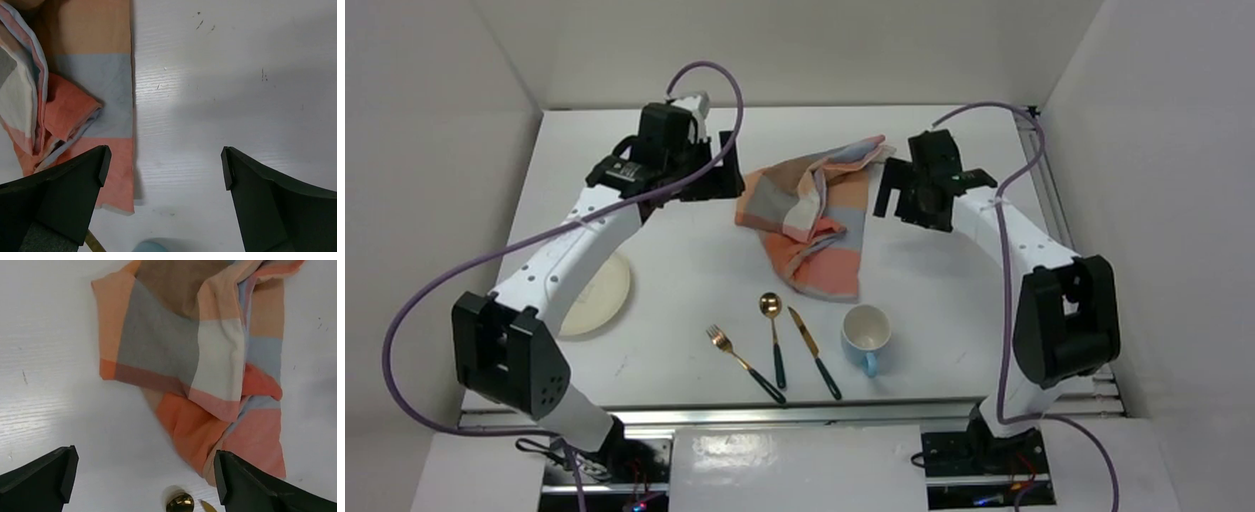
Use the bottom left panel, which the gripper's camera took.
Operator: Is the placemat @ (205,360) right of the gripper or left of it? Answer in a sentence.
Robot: To bring the tool in line with the placemat @ (205,360), nudge it right.
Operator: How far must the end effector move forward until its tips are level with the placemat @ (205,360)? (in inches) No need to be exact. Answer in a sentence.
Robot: To be level with the placemat @ (205,360), the gripper must still advance 7 inches.
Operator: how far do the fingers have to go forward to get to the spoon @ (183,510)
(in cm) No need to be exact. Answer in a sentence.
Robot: Measured along the approach axis, the fingertips are short of the spoon @ (183,510) by 6 centimeters.
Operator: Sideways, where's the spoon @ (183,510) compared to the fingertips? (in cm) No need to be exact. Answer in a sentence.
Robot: With respect to the gripper tips, the lateral displacement of the spoon @ (183,510) is 4 centimeters right.
